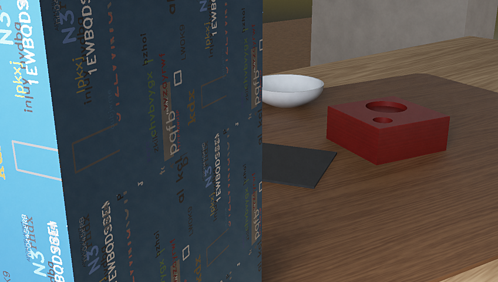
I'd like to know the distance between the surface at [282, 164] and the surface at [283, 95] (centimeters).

15.0 cm.

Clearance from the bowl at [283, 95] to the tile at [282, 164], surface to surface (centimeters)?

9.9 cm.

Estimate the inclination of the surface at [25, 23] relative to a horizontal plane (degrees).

90°.

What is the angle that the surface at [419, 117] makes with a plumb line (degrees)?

90°.

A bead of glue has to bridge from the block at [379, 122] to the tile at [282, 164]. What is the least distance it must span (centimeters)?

1.4 cm.

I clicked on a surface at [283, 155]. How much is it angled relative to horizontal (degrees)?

0°.

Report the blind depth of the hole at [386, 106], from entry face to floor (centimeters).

0.5 cm.

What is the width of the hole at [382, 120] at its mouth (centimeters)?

1.7 cm.

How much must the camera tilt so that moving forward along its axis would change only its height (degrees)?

70°.

